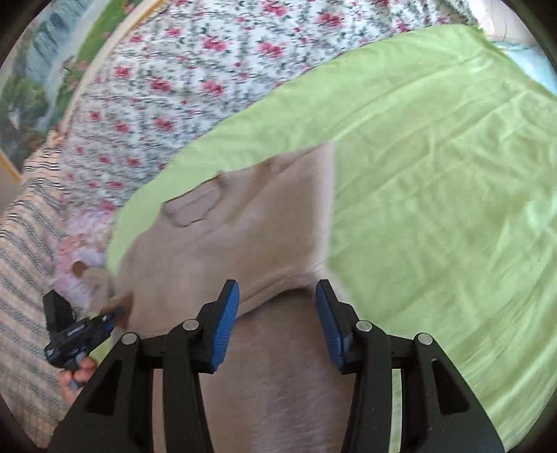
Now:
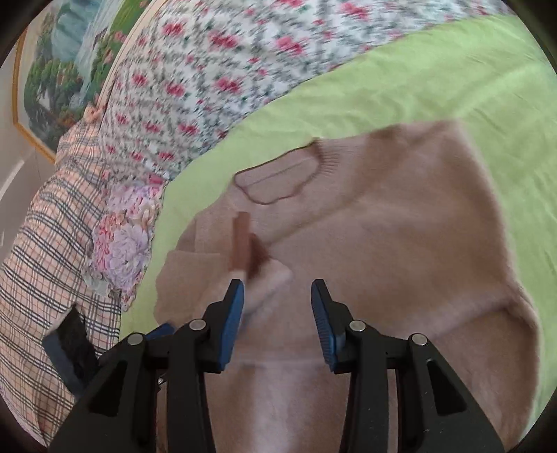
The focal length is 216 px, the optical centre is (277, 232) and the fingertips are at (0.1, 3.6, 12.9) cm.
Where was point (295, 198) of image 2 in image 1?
[204, 221]
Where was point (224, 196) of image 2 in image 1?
[156, 221]
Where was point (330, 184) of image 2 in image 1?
[227, 208]
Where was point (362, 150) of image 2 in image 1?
[252, 178]
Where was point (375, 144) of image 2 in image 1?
[262, 173]
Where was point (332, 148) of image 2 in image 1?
[231, 179]
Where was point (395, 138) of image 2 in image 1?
[272, 166]
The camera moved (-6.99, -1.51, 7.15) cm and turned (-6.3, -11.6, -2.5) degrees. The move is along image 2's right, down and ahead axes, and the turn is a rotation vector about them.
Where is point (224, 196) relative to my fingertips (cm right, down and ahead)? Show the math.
Same point in image 1: (156, 221)
Lens distortion: too large to triangulate
Estimated depth ≈ 34.0 cm
Right of the camera ≈ -8.5 cm
Down from the camera ≈ -5.8 cm
Offset = (right, down, depth) - fingertips = (-8.5, -5.8, 34.0) - (0.1, 3.6, 12.9) = (-8.6, -9.4, 21.1) cm
Between the fingers? no
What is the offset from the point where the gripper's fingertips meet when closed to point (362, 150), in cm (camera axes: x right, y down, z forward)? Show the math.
Same point in image 1: (252, 178)
Lens distortion: too large to triangulate
Estimated depth ≈ 22.9 cm
Right of the camera ≈ 10.1 cm
Down from the camera ≈ -9.7 cm
Offset = (right, down, depth) - fingertips = (10.1, -9.7, 22.9) - (0.1, 3.6, 12.9) = (10.0, -13.3, 10.0) cm
Between the fingers? no
